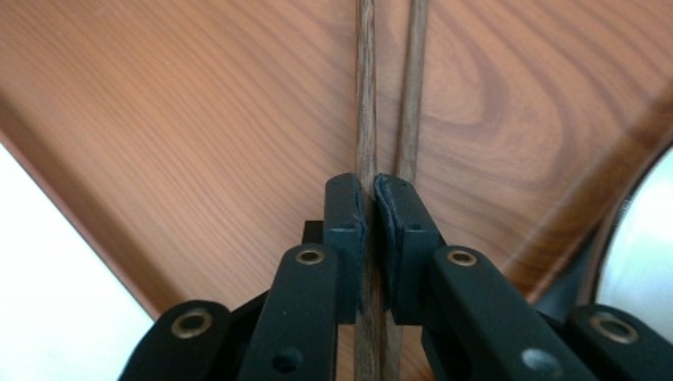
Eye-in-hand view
(1) Estimate the distance from the camera to the surface at x=292, y=18.
(1) 24.2cm
(2) 13.4cm
Solution: (2)
(2) Checking: how far is the surface at x=653, y=264 from my camera right now?
(1) 4.7cm
(2) 2.4cm
(3) 9.6cm
Solution: (3)
(3) Distance, the surface at x=653, y=264 to the surface at x=211, y=289?
(1) 13.2cm
(2) 19.5cm
Solution: (1)
(4) The surface at x=637, y=288 vs the surface at x=192, y=45, which is nearer the lens?
(1) the surface at x=637, y=288
(2) the surface at x=192, y=45
Solution: (1)
(5) The surface at x=443, y=167 is how far from the camera?
(1) 12.2cm
(2) 7.1cm
Solution: (1)
(6) Is the camera more than 4cm away from the surface at x=661, y=173?
(1) Yes
(2) No
Solution: (1)
